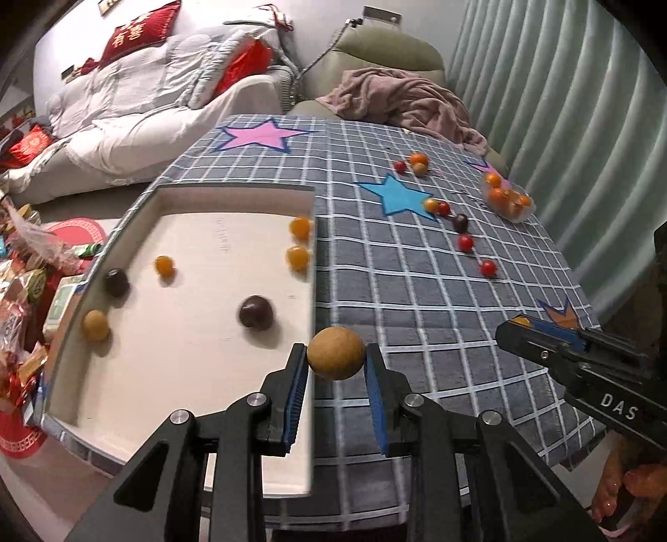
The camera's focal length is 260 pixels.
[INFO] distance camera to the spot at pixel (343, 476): 14 centimeters.
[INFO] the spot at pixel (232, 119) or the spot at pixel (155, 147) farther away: The spot at pixel (155, 147).
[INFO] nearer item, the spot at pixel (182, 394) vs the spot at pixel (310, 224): The spot at pixel (182, 394).
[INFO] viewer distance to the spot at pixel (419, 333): 22 centimeters.
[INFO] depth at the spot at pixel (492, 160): 86 centimeters.
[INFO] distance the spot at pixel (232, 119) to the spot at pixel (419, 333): 64 centimeters.
